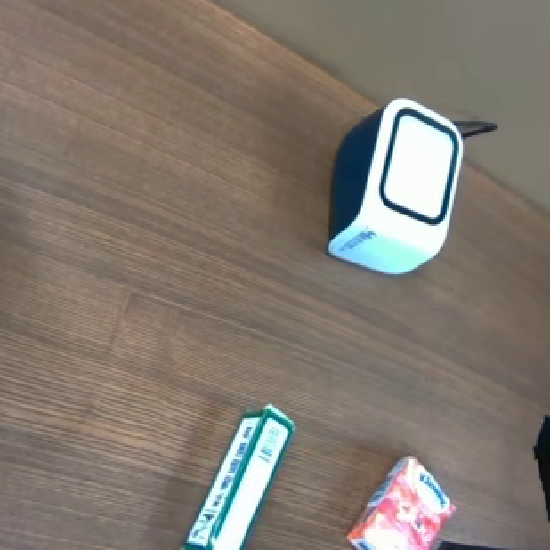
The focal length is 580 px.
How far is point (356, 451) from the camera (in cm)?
43.3
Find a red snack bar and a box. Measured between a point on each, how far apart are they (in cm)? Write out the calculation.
Red snack bar: pixel (410, 508), depth ≈ 40.9 cm
Box: pixel (251, 460), depth ≈ 35.4 cm
Offset across the image ≈ 12.6 cm
Depth offset = 40.9 - 35.4 = 5.5 cm
Total distance = √(offset across the image² + depth offset²) = √(12.6² + 5.5²) = 13.7 cm
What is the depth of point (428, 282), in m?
0.536
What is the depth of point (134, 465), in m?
0.348
